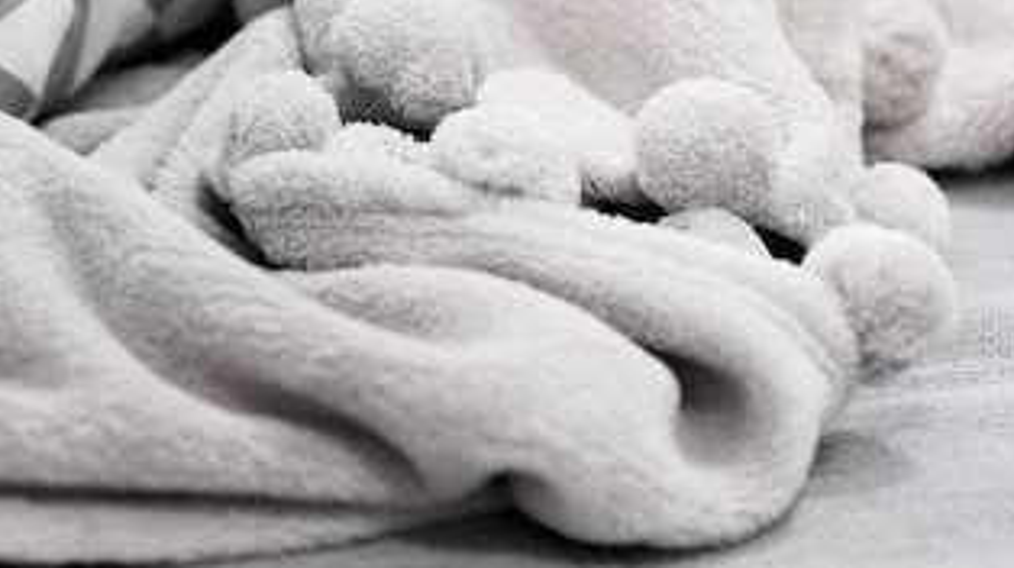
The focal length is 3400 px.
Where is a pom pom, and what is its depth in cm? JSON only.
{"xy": [886, 295], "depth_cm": 107.3}
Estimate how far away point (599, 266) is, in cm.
106.5
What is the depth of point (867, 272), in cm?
107.4
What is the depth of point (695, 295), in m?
1.049
